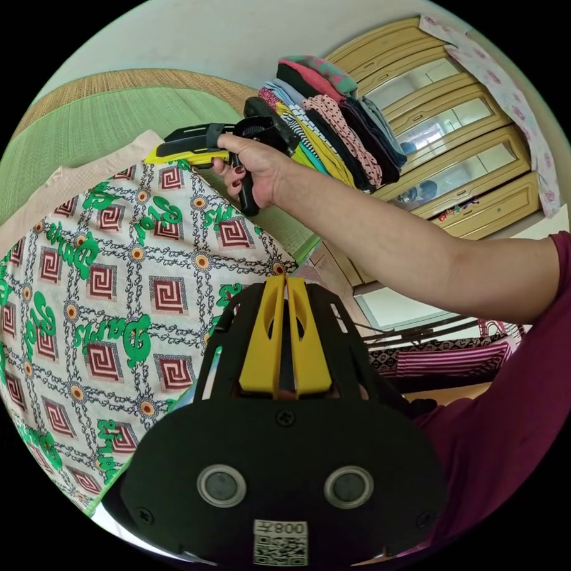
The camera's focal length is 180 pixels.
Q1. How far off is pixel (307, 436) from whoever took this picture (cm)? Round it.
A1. Maybe 4 cm.

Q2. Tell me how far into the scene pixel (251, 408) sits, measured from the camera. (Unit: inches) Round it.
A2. 2 in.

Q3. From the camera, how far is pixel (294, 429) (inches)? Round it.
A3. Around 2 in.

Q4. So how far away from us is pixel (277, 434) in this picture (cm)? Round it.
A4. Roughly 4 cm from the viewpoint.

